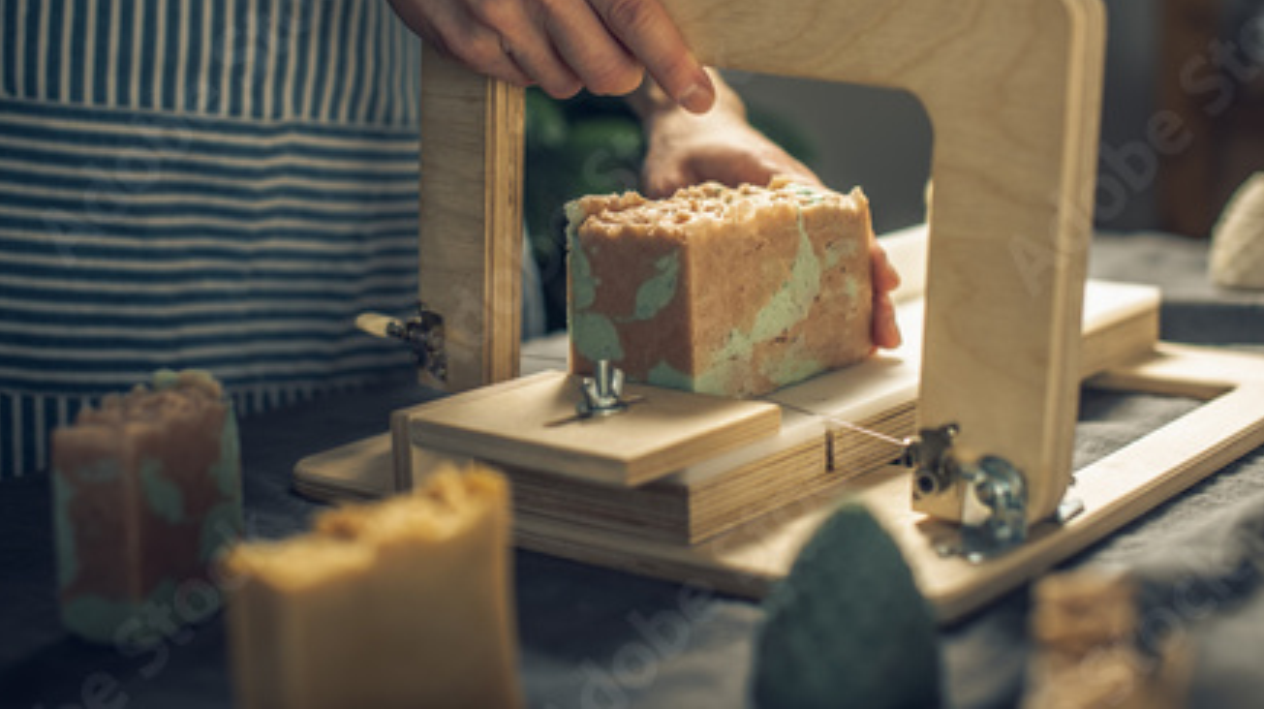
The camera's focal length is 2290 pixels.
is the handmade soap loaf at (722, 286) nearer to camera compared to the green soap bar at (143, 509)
Nope.
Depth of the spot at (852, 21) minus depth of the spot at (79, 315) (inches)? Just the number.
-7.8
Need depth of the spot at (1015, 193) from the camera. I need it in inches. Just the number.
30.0
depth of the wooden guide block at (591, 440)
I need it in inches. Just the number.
30.3
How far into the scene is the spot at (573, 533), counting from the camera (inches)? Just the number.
31.2
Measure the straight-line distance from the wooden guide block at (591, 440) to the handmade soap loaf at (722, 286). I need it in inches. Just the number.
4.2
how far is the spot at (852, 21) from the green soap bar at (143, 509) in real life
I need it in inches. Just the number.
11.5
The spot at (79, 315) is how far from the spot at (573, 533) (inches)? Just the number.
12.1
